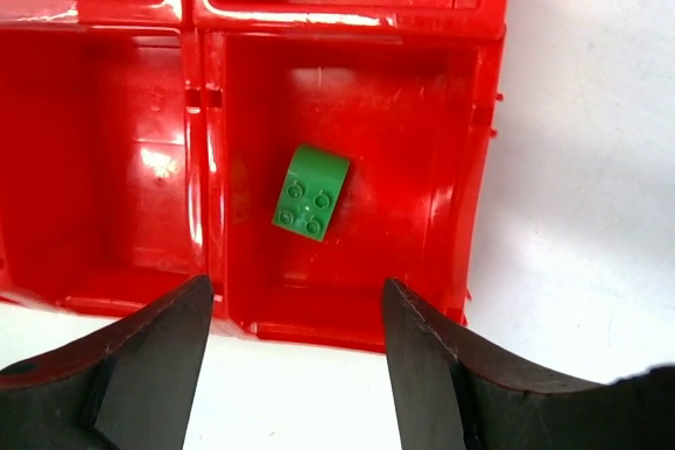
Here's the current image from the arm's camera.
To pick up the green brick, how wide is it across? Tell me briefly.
The green brick is approximately 32 millimeters in width.
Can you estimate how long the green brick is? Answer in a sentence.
The overall length of the green brick works out to 48 millimeters.
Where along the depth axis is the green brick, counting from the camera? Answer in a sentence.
The photo places the green brick at a depth of 256 millimeters.
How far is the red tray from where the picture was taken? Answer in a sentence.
Along the camera's viewing axis, the red tray is 276 millimeters out.
